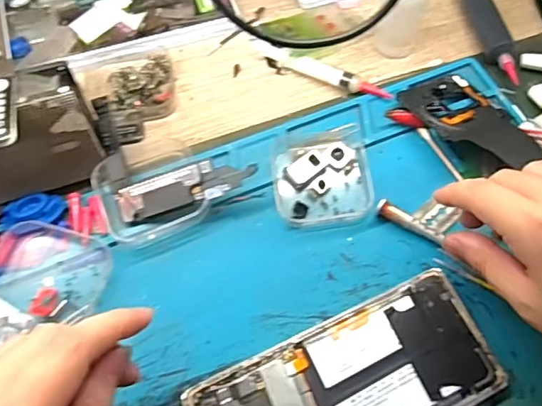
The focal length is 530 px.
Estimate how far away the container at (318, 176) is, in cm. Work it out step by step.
Opposite edges: (273, 193), (369, 170)
Physical size ≈ 6.7 cm
Size in pixels = √((369 - 273)² + (193 - 170)²) = 99 px
Distance = focal length · physical size / size in pixels = 530 · 6.7 / 99 = 35.9 cm
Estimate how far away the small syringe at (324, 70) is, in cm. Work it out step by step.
Opposite edges: (255, 48), (392, 97)
Physical size ≈ 11.4 cm
Size in pixels = √((392 - 255)² + (97 - 48)²) = 145 px
Distance = focal length · physical size / size in pixels = 530 · 11.4 / 145 = 41.7 cm
